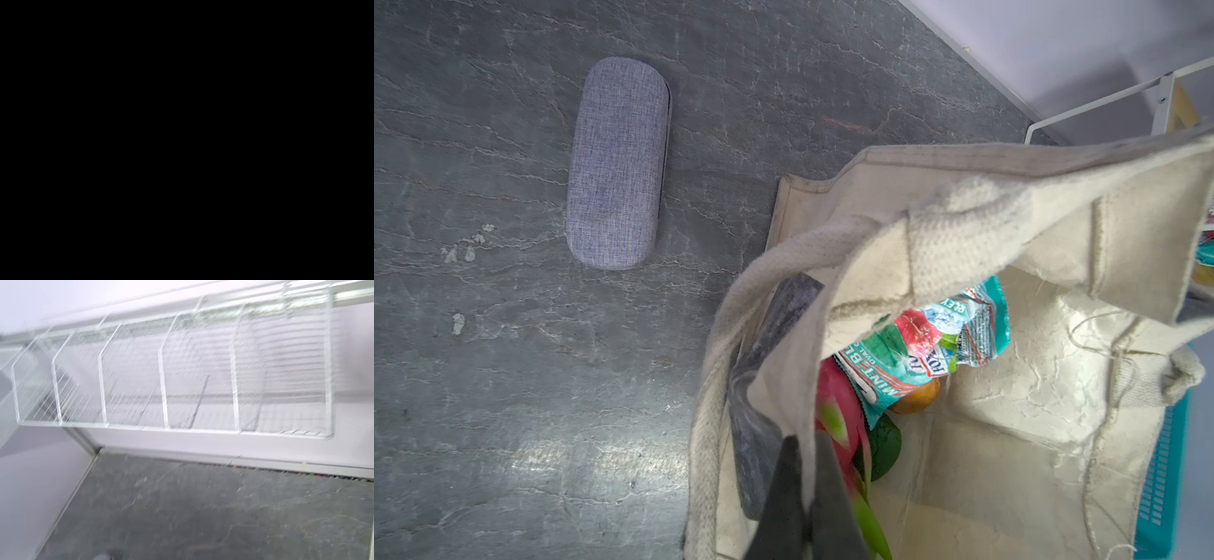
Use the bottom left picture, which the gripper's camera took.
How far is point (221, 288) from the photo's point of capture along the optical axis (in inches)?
16.29

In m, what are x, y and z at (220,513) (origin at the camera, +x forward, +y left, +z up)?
(0.641, -0.079, -0.193)

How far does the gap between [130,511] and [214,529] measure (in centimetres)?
23.6

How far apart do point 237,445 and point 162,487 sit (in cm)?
21.9

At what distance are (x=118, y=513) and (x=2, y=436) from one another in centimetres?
30.5

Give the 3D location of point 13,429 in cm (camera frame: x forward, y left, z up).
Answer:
(63.7, 34.5, -1.8)

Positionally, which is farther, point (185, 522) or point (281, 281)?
point (185, 522)

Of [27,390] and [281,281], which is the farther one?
[27,390]

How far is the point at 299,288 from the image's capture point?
1.122ft

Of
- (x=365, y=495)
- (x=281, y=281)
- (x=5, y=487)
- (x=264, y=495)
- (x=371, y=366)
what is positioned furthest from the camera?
(x=5, y=487)

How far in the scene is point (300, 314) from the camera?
388mm

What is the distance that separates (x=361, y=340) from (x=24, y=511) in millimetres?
867

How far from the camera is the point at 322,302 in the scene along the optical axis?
1.103ft

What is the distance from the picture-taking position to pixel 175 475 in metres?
0.762

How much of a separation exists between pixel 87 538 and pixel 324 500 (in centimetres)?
56.8

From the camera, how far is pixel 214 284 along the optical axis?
0.415 m

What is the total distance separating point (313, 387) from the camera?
48.6 centimetres

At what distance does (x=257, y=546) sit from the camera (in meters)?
0.560

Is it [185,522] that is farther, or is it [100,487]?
[100,487]

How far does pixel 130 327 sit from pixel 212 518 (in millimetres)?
406

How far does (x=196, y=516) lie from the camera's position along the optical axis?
66.2 centimetres

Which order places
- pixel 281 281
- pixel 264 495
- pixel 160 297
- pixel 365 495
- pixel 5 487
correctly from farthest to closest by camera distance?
pixel 5 487 > pixel 264 495 > pixel 365 495 > pixel 160 297 > pixel 281 281

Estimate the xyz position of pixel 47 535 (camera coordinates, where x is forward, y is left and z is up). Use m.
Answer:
(0.836, 0.365, -0.289)
